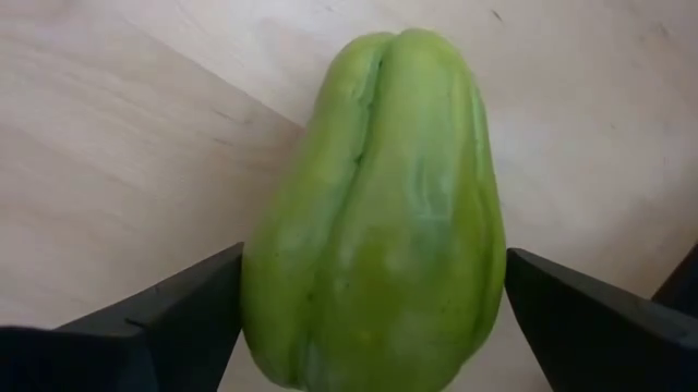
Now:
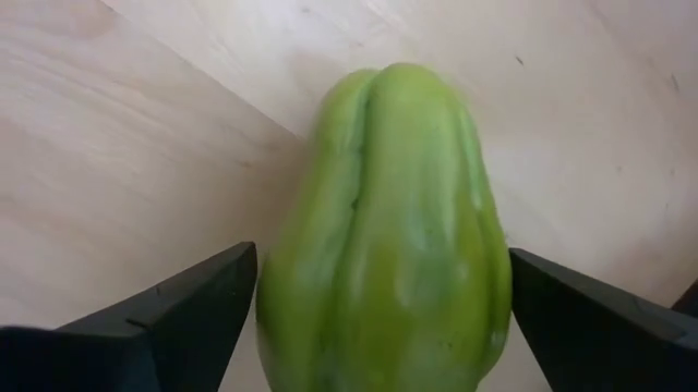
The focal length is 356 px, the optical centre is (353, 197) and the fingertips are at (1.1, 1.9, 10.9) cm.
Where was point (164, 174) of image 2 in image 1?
[154, 163]
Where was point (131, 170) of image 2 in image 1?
[123, 162]
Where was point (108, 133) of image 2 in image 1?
[94, 123]
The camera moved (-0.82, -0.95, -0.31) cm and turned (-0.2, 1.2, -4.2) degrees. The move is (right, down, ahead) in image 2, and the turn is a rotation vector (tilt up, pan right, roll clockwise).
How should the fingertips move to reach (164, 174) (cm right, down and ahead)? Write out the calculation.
In image 1: (154, 163)
Lens distortion: small
Corrected for the turn = (154, 163) rotated by (0.2, -1.2, 4.2) degrees = (147, 146)
Parallax in y = 146 − 174 = -28 px
Pixels from centre = 146 − 197 = -51 px
Depth = (focal length × move down − pixels from centre × move ahead) / parallax = (356 × (-0.95) − (-51) × (-0.31)) / (-28) = (-338.2 − 15.81) / (-28) = -354.01 / (-28) = 12.6 cm
Right of the camera = (x − centre x) × depth / focal length = (164 − 353) × 12.6 / 356 = -6.7 cm
Down from the camera = (y − centre y) × depth / focal length = (174 − 197) × 12.6 / 356 = -0.8 cm
From the fingertips = (right, down, depth) − fingertips = (-6.7, -0.8, 12.6) − (1.1, 1.9, 10.9) = (-7.8, -2.7, 1.7) cm
Would the fingertips close on that exact spot? no
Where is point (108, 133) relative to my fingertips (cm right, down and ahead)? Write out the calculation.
In image 1: (94, 123)
Lens distortion: small
Corrected for the turn = (94, 123) rotated by (0.2, -1.2, 4.2) degrees = (89, 101)
Parallax in y = 101 − 133 = -32 px
Pixels from centre = 101 − 197 = -96 px
Depth = (focal length × move down − pixels from centre × move ahead) / parallax = (356 × (-0.95) − (-96) × (-0.31)) / (-32) = (-338.2 − 29.76) / (-32) = -367.96 / (-32) = 11.5 cm
Right of the camera = (x − centre x) × depth / focal length = (108 − 353) × 11.5 / 356 = -7.9 cm
Down from the camera = (y − centre y) × depth / focal length = (133 − 197) × 11.5 / 356 = -2.1 cm
From the fingertips = (right, down, depth) − fingertips = (-7.9, -2.1, 11.5) − (1.1, 1.9, 10.9) = (-9.0, -4.0, 0.6) cm
Would the fingertips close on that exact spot? no
